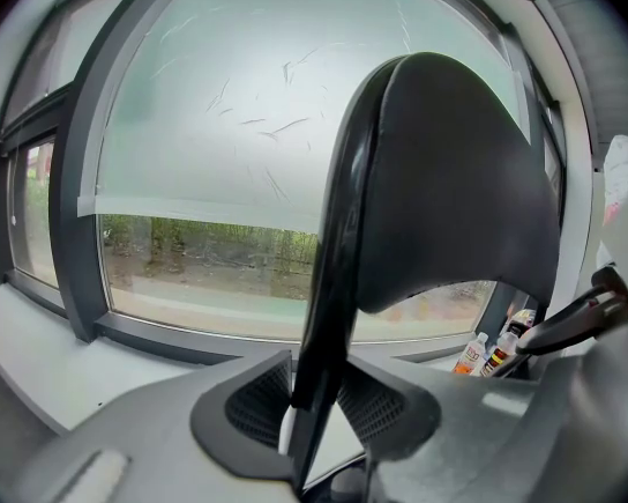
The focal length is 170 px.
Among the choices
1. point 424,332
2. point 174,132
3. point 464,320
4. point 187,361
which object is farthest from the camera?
point 464,320

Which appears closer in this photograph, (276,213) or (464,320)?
(276,213)

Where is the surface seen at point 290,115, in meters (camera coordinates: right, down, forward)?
(-0.048, -0.290, 0.320)

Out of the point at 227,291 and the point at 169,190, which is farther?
the point at 227,291

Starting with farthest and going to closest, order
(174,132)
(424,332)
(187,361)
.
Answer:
(424,332)
(187,361)
(174,132)

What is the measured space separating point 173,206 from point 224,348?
35.5 centimetres

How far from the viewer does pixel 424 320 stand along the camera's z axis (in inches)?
23.22

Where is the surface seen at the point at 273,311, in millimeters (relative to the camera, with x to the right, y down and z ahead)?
(-110, 160, 443)

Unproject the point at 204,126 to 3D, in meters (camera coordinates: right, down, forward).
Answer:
(-0.226, -0.267, 0.291)

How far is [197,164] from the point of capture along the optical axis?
308mm

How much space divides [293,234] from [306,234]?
2.9cm

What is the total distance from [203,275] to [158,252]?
0.432 ft

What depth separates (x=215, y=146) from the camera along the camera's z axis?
30.7 centimetres

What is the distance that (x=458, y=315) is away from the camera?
0.647m

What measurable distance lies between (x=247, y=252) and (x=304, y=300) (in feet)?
0.626

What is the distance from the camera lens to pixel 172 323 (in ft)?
1.252

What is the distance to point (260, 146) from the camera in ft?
1.067

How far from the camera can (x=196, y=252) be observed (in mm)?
369

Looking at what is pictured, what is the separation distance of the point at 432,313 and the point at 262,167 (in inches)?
29.89

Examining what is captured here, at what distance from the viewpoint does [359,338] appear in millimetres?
518

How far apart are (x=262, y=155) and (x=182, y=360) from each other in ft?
1.706

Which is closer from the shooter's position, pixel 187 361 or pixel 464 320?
pixel 187 361

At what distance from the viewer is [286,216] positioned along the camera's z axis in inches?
14.60
